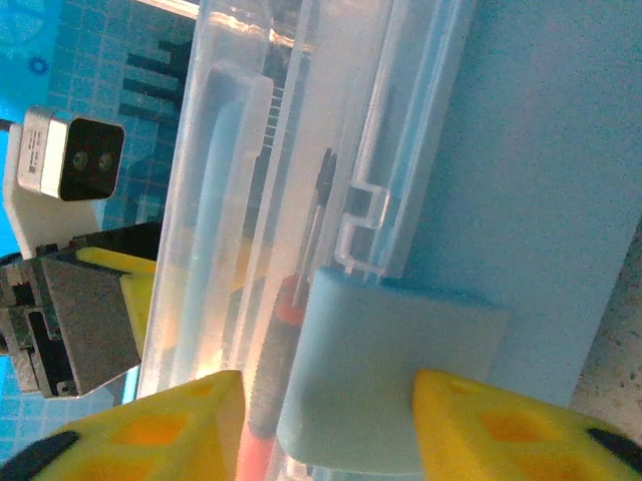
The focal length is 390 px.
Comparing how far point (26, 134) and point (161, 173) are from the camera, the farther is point (161, 173).
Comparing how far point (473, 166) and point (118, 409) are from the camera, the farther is point (473, 166).
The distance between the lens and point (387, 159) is 3.7 in.
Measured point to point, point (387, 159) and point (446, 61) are 1.0 in apart.
